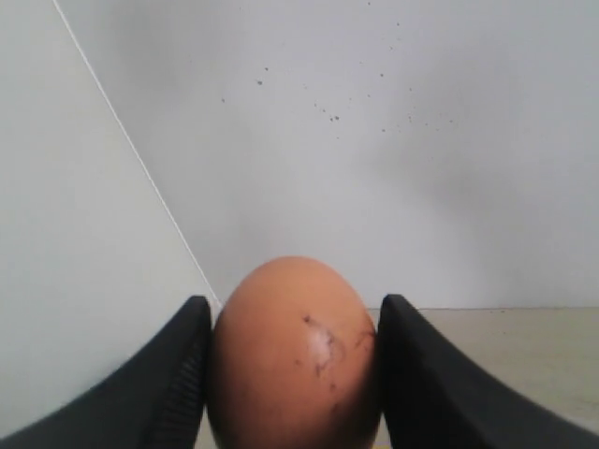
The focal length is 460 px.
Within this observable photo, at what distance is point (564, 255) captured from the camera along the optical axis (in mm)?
553

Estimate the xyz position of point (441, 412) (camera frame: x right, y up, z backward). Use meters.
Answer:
(0.024, -0.034, -0.077)

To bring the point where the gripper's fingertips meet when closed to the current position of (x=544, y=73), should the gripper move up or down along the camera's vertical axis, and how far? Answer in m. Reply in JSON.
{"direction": "up", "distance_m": 0.166}

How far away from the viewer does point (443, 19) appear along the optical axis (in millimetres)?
500

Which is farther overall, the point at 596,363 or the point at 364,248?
the point at 364,248

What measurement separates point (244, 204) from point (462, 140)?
41.6cm

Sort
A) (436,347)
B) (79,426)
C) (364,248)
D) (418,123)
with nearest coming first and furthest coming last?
(79,426), (436,347), (418,123), (364,248)

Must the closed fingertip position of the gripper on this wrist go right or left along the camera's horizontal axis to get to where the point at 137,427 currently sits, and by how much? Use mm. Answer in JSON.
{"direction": "left", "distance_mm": 22}

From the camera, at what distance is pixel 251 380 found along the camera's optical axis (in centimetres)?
9.5

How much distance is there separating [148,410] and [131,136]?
93.2cm

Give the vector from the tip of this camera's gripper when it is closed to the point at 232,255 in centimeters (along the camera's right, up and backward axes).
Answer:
(-13.4, -7.3, -82.2)

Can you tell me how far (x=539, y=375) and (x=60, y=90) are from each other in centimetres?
84.4

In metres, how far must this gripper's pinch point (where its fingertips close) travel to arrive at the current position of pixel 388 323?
0.025

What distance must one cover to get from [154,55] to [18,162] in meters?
0.288

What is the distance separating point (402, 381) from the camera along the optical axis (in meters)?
0.099

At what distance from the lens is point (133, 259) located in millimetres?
925

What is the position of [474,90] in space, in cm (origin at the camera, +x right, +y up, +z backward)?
(19.8, 12.8, -51.9)

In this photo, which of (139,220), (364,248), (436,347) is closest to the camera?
(436,347)

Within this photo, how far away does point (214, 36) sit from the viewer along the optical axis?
26.73 inches

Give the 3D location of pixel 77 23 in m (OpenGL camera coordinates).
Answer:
(-0.400, 0.328, -0.844)

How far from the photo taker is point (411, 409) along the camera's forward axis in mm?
94

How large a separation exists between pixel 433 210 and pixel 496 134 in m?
0.136

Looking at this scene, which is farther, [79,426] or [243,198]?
[243,198]

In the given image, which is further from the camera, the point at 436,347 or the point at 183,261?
the point at 183,261

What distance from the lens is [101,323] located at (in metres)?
0.875

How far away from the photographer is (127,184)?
920mm

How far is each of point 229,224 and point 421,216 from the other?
0.398 metres
